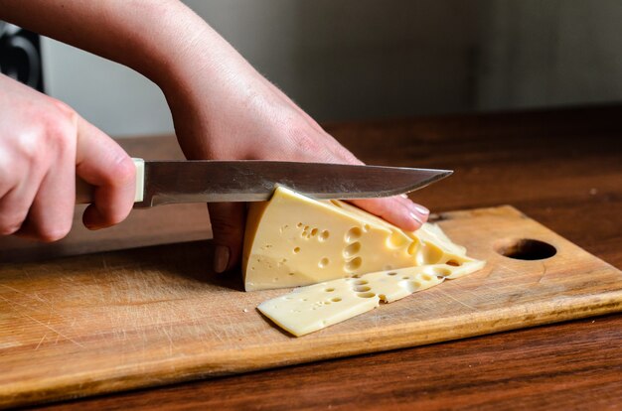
[request] open gripper how much for the block of cheese at column 330, row 242?
[reply] I'd say 1.9 inches.
[request] How long is it, the block of cheese at column 330, row 242?
[reply] I'd say 5.3 inches.
